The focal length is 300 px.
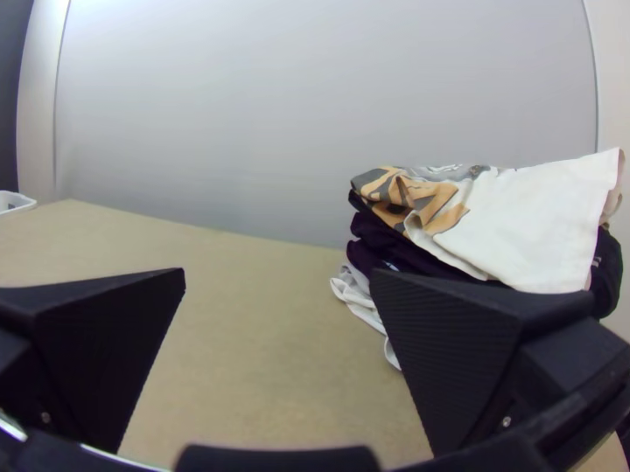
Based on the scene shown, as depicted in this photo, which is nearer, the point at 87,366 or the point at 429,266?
the point at 87,366

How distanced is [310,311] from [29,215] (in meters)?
0.785

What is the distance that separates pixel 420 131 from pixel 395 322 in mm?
600

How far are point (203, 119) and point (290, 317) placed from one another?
0.584 meters

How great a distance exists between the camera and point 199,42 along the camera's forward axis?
2.087 ft

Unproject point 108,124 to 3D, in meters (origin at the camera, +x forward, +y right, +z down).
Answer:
(0.769, -0.678, -0.355)

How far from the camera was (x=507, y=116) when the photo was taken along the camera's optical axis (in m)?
0.542

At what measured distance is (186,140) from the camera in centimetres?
72.2

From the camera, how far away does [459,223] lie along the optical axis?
10.98 inches

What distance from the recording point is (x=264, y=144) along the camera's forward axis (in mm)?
682

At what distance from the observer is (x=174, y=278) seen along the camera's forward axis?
9.1 centimetres

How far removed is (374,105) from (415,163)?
15.6 cm

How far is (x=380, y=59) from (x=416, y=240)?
47.7 cm

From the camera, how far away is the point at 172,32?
2.100ft

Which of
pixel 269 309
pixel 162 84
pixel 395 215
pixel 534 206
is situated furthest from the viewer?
pixel 162 84

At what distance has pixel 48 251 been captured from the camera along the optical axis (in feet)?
1.276

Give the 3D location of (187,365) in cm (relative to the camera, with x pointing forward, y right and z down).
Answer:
(24.9, -11.6, 12.8)

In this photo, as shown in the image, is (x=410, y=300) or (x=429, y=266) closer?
(x=410, y=300)

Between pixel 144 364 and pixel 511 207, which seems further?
pixel 511 207

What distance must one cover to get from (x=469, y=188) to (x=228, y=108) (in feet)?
1.953

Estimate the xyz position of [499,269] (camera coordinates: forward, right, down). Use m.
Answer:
(0.211, 0.150, 0.031)

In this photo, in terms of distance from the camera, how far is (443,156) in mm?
604

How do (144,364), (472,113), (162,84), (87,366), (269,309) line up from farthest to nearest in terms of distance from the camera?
(162,84) → (472,113) → (269,309) → (144,364) → (87,366)
